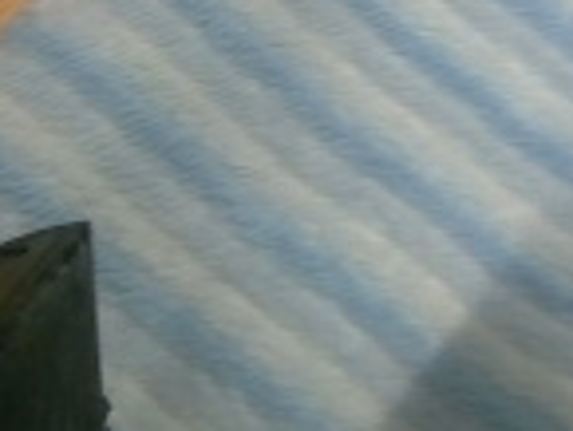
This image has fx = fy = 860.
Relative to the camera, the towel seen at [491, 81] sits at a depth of 156 mm.
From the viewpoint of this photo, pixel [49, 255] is 91 mm away.
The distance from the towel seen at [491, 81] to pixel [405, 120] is 18 mm.
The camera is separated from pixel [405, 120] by 152 mm.
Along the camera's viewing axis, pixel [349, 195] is 146 mm out.
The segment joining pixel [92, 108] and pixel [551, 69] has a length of 82 mm.
